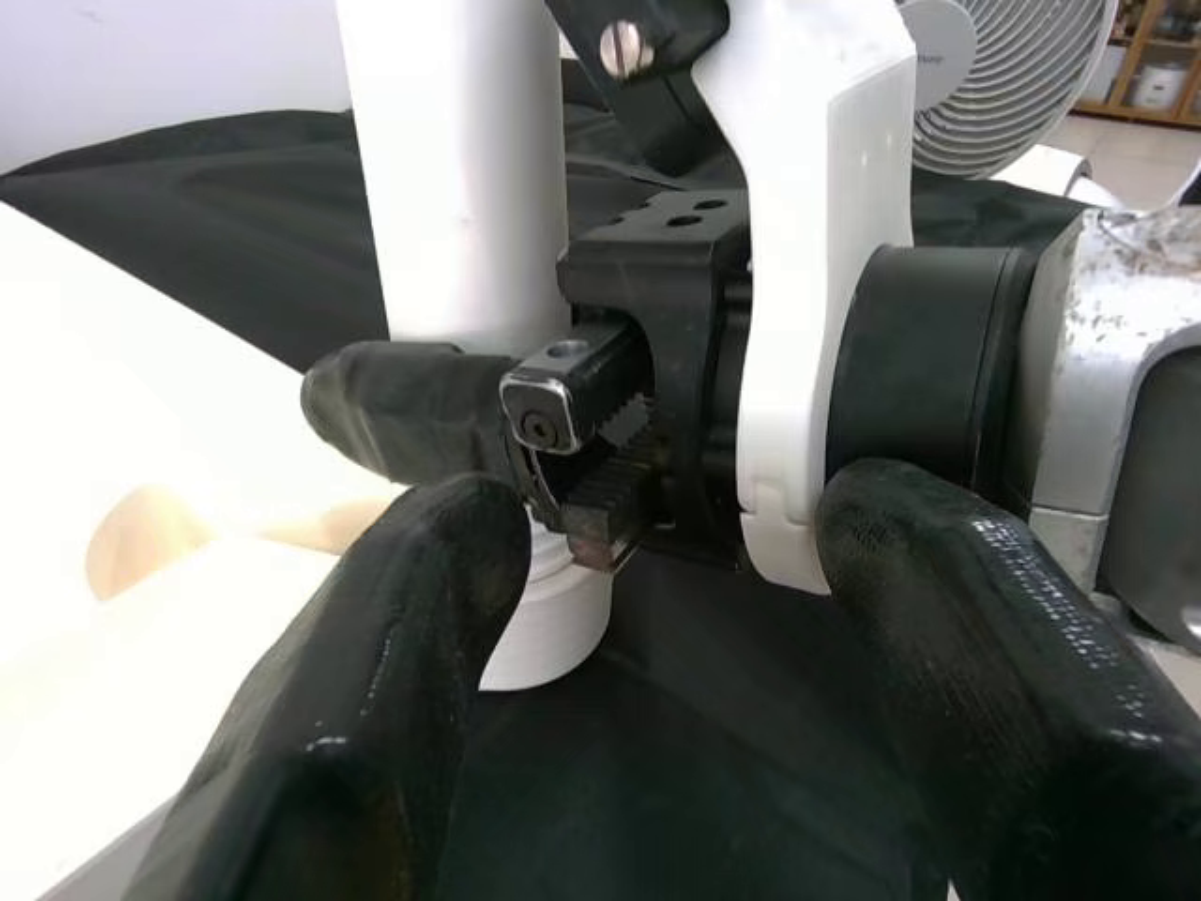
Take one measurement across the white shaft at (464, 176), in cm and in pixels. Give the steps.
Physical span ≈ 3.7 cm
Opposite edges: (367, 181), (562, 172)
Span in pixels = √((562 − 367)² + (181 − 172)²) = 195 px
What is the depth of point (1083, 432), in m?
0.085
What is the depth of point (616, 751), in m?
0.207
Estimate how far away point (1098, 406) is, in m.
0.084
